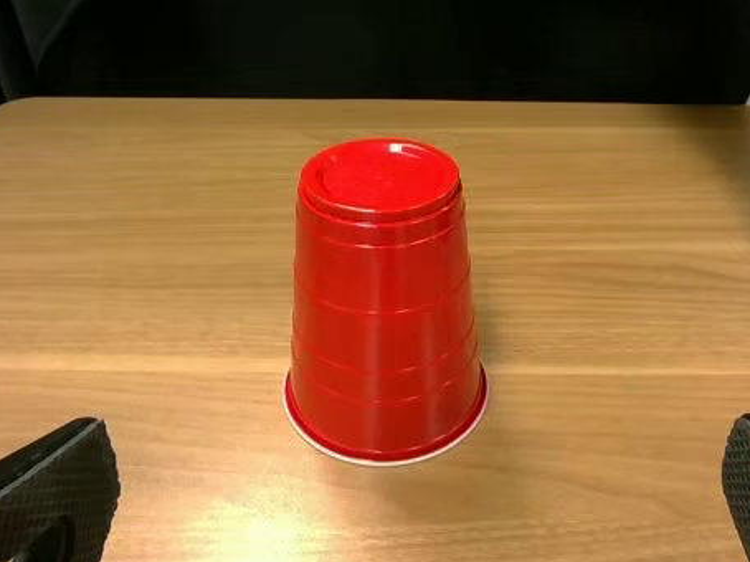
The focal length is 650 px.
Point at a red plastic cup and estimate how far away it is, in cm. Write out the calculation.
Pixel: (387, 389)
Edges: (385, 139), (385, 463)
Apparent size = 463 − 139 = 324 px
Physical size ≈ 13.7 cm
Distance from the camera = focal length × physical size ÷ apparent size = 650 × 13.7 ÷ 324 = 27.5 cm
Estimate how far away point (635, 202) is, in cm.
45.9
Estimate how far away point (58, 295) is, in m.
0.364
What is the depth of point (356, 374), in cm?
26.8
